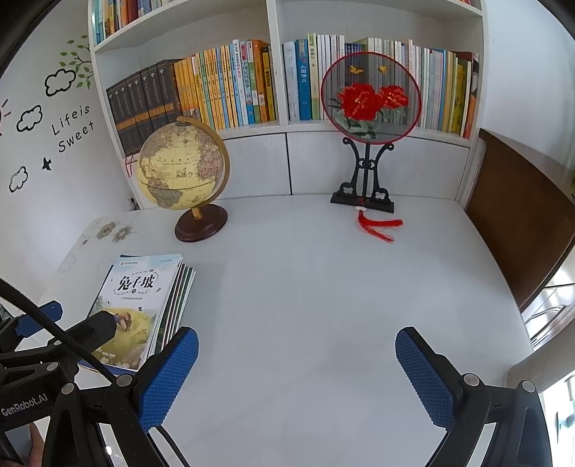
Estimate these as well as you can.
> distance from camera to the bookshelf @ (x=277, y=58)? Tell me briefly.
Close to 40.0 centimeters.
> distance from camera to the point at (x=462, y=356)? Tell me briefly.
Close to 25.1 centimeters.
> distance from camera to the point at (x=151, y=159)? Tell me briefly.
Close to 37.0 centimeters.
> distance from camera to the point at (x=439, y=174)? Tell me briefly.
Close to 52.7 centimeters.
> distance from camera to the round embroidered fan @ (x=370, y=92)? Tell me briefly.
Close to 39.2 centimeters.
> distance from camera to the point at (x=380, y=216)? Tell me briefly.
Close to 52.3 centimeters.
